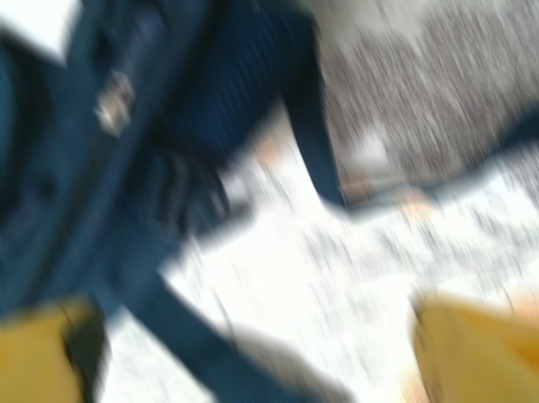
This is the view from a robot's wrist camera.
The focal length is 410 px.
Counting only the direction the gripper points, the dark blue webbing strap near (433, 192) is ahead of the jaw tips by 91mm.
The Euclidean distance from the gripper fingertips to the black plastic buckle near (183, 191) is 81mm.
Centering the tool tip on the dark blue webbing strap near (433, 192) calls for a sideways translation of 81mm right.
